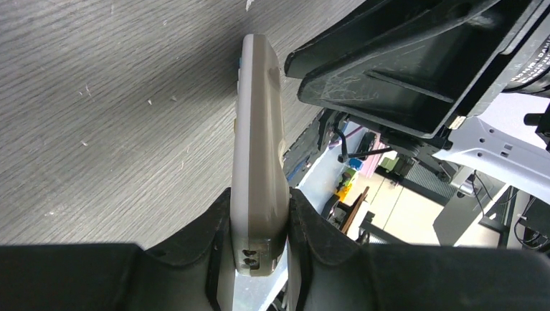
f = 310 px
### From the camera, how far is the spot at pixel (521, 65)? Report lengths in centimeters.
about 15.9 centimeters

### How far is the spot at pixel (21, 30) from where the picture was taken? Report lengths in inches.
about 3.4 inches

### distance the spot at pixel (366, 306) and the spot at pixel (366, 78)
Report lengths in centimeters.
about 14.4 centimeters

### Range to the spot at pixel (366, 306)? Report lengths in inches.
about 1.2 inches

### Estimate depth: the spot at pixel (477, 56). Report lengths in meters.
about 0.150 meters

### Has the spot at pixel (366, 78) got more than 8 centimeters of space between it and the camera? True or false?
true

